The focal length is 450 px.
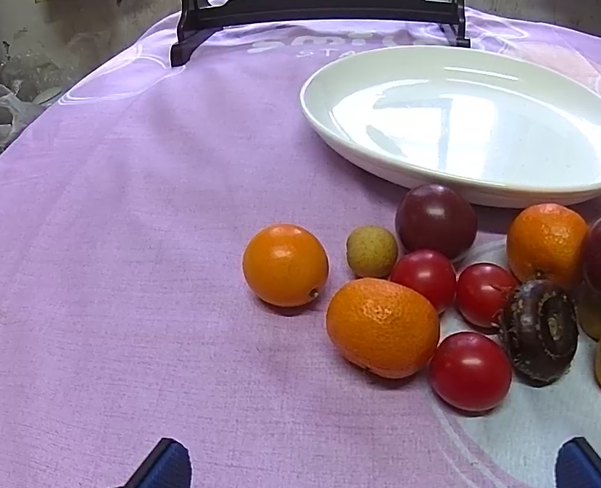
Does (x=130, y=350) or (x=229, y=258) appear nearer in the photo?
(x=130, y=350)

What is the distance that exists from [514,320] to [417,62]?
0.308m

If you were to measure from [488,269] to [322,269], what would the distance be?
7.4 cm

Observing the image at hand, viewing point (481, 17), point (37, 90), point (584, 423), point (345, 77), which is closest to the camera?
point (584, 423)

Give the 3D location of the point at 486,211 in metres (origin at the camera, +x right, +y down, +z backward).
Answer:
(0.109, -0.022, -0.248)

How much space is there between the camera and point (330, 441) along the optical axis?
156 millimetres

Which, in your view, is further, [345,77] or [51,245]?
[345,77]

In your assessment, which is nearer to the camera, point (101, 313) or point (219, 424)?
point (219, 424)

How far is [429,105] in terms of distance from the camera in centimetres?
34.8

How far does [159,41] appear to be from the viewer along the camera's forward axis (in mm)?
563

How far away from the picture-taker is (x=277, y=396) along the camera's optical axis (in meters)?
0.173

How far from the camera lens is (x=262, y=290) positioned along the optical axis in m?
0.196

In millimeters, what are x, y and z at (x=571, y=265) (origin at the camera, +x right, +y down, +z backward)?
(120, 6, -173)

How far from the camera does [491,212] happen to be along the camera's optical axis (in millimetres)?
248

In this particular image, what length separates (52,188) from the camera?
31.1 cm

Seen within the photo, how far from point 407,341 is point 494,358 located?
0.111 ft

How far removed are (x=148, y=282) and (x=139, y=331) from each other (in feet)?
0.107

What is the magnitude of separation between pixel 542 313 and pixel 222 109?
30.7cm

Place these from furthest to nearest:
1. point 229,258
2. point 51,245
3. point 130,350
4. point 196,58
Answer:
point 196,58 → point 51,245 → point 229,258 → point 130,350

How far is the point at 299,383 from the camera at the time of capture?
17.6 centimetres

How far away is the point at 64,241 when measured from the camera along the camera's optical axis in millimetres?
265

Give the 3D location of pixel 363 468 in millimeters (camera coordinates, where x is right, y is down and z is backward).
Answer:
(21, 81, -146)

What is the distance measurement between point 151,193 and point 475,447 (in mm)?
246
